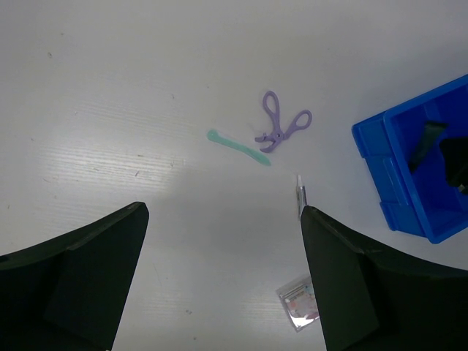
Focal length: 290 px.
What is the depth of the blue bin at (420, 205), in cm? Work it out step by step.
Actual size ≈ 19.6 cm
Opposite edges: (408, 101), (459, 230)
Size in pixels = √((459 - 408)² + (230 - 101)²) = 139 px
Distance from the camera = focal length · actual size / size in pixels = 290 · 19.6 / 139 = 40.9 cm
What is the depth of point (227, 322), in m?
0.42
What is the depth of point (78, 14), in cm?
38.7
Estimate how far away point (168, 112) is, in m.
0.41
